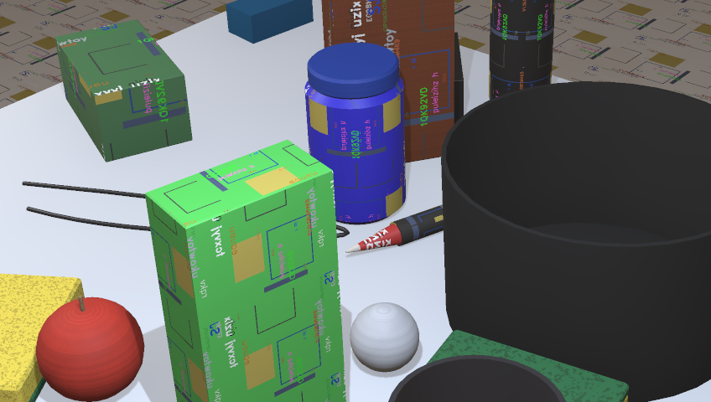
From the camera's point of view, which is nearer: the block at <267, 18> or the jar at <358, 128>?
The jar sits closer.
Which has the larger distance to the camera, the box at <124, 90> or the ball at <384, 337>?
the box
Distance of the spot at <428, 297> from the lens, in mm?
I'd estimate 817mm.
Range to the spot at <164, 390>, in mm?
I'd say 747mm.
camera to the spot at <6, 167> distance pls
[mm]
Depth: 989mm.
